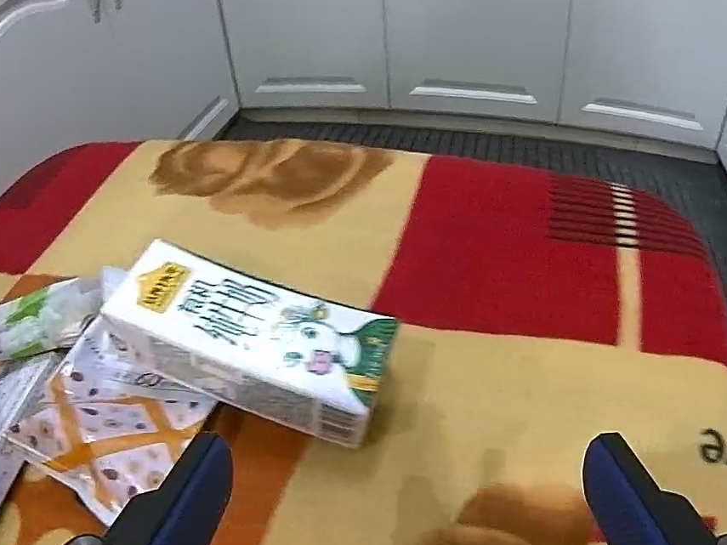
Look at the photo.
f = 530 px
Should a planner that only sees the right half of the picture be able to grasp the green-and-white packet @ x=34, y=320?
No.
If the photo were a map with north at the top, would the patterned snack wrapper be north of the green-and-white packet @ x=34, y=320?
No.
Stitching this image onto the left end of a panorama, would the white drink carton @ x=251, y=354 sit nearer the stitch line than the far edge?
No.
